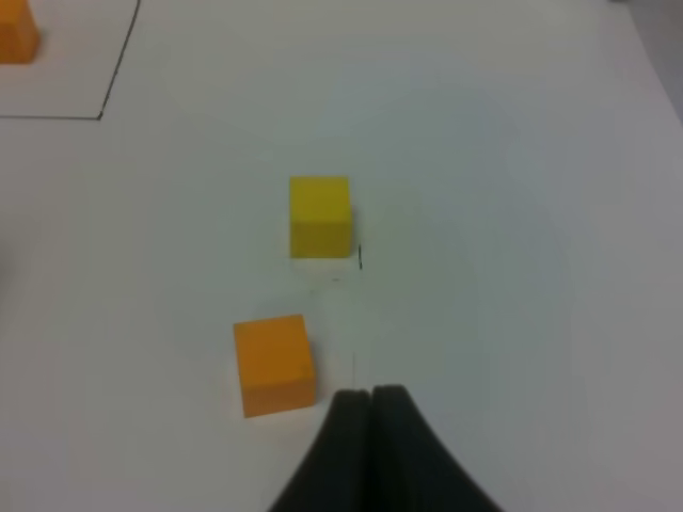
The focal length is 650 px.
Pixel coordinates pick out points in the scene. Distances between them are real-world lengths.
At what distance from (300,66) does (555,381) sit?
1.137 ft

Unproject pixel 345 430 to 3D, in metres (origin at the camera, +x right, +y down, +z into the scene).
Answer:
(0.000, 0.026, 0.098)

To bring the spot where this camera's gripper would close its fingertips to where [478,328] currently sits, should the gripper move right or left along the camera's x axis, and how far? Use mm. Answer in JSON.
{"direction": "right", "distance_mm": 85}

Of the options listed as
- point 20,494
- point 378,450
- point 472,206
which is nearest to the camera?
point 378,450

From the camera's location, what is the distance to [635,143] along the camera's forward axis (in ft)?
1.812

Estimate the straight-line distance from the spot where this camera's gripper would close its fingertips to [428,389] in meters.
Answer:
0.282

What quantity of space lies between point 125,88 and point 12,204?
143mm

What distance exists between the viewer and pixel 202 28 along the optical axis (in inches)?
23.71

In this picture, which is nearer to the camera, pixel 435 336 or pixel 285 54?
pixel 435 336

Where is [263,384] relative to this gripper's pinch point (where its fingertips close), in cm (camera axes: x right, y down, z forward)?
(-4.6, 3.9, 22.9)

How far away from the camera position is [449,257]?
459 mm

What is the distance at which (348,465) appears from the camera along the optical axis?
8.9cm

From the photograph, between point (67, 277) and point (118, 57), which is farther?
point (118, 57)

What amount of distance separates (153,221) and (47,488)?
18.7 cm

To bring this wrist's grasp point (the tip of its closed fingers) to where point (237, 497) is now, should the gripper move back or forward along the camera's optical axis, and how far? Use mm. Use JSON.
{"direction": "forward", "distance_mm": 225}

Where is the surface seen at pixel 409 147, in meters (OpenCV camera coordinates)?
(0.053, -0.089, 0.526)

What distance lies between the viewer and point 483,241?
470mm

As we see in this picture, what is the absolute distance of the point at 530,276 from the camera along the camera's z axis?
45.4 centimetres

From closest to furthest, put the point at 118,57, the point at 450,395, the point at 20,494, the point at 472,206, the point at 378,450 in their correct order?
the point at 378,450 < the point at 20,494 < the point at 450,395 < the point at 472,206 < the point at 118,57

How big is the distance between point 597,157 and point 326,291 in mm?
265

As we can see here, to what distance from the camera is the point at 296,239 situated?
43.2cm

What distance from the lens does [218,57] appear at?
57.7 cm

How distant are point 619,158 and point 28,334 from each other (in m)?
0.458

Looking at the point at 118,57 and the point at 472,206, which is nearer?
the point at 472,206

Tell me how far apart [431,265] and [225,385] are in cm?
16.4

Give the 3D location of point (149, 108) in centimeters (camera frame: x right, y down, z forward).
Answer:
(-15.6, -12.0, 52.8)

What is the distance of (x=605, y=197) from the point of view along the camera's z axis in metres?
0.509
